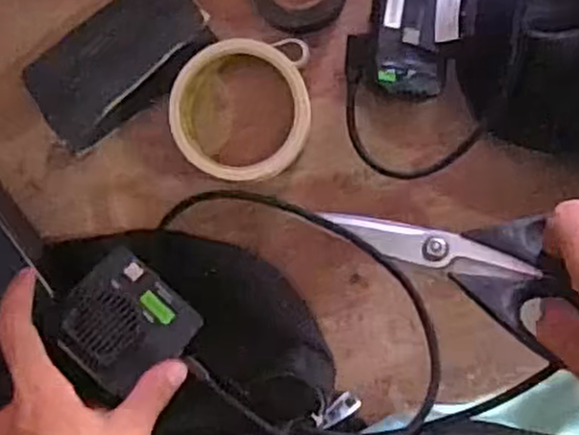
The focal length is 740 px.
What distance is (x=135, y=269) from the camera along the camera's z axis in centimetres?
47.9

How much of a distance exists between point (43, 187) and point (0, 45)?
4.51 inches

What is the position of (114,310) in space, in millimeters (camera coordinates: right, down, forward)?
(-111, 59, 462)

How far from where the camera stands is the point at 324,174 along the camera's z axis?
52.2 cm

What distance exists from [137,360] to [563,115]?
30.0 centimetres

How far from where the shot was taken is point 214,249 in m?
0.514

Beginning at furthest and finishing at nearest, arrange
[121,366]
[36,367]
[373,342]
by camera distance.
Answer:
[373,342] → [121,366] → [36,367]

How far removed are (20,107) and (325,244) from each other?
246 millimetres

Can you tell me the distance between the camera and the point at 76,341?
44.8cm

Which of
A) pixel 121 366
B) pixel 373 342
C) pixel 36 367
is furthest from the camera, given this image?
pixel 373 342

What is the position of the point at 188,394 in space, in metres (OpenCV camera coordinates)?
(-0.066, 0.115, 0.474)

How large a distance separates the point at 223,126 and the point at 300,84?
7.1cm

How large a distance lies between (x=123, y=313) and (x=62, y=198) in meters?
0.114

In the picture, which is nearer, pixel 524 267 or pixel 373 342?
pixel 524 267

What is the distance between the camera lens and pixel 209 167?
0.497 meters

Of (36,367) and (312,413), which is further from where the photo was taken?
(312,413)

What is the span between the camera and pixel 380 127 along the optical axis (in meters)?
0.508

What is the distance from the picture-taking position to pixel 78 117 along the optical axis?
1.668ft

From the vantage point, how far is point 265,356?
1.617 feet

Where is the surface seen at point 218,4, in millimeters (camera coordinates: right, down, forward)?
(-50, -149, 518)

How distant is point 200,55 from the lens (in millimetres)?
489

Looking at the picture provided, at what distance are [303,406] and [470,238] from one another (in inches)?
6.06

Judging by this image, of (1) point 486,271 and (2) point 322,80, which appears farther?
(2) point 322,80
